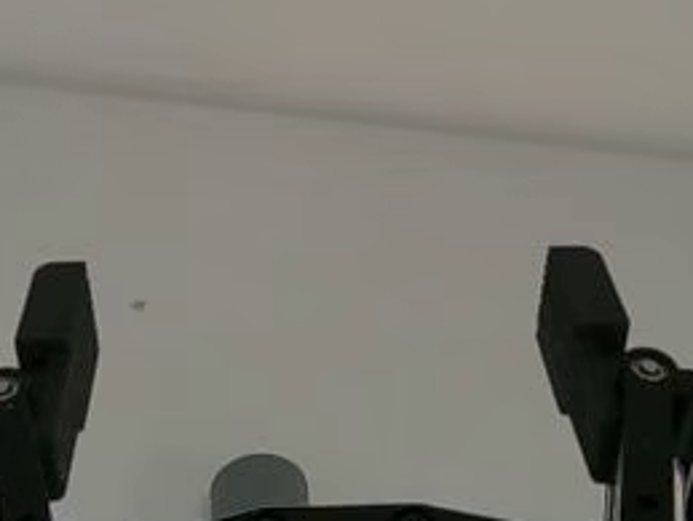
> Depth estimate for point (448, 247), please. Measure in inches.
16.2 in
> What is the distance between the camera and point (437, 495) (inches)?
12.6 in
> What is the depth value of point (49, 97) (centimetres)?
47.5 cm
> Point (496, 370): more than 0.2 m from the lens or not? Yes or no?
Yes
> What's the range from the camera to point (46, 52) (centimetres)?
49.1 cm
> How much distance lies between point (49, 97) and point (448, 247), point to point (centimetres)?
20.0 cm
